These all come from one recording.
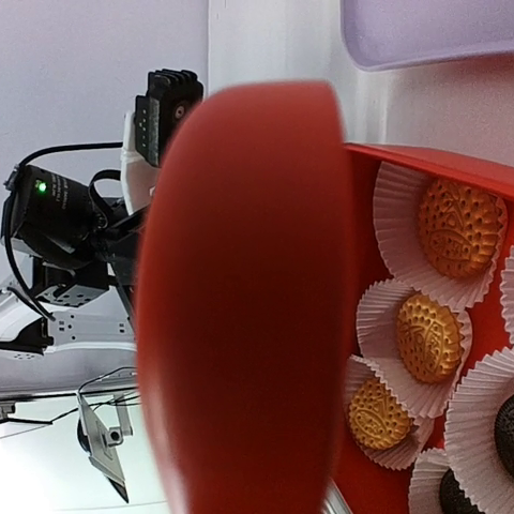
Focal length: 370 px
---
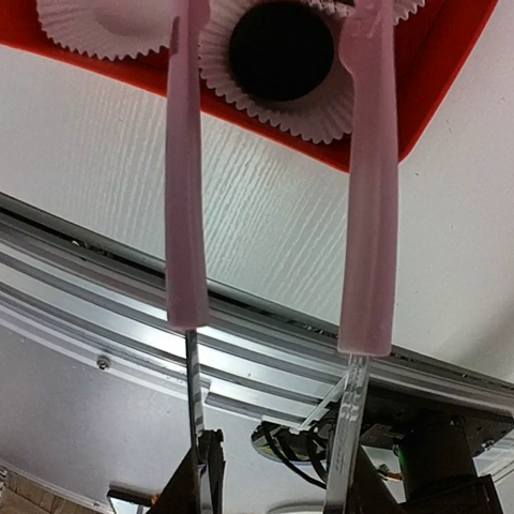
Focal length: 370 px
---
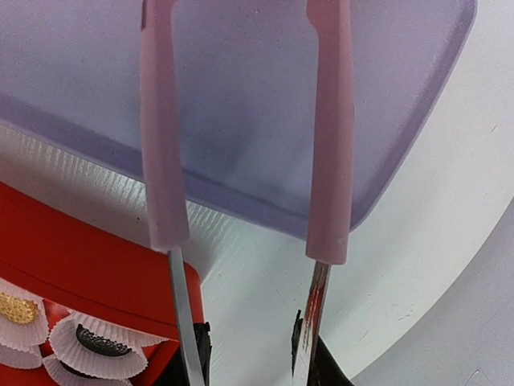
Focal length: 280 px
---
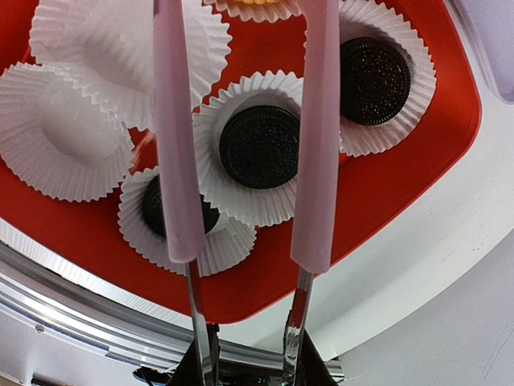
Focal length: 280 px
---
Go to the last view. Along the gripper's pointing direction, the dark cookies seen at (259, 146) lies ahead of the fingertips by 3in.
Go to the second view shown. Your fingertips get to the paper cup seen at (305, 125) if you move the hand 1in to the right, 3in up and 4in forward.
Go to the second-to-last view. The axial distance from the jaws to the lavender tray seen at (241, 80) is 3in.
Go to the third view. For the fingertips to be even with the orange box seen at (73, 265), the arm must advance 1in.
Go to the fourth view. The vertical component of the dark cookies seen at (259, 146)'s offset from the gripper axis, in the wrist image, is 2in up.
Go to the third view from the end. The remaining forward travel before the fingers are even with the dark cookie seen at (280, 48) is 4in.
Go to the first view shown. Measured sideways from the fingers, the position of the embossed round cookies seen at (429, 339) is 4in to the right.
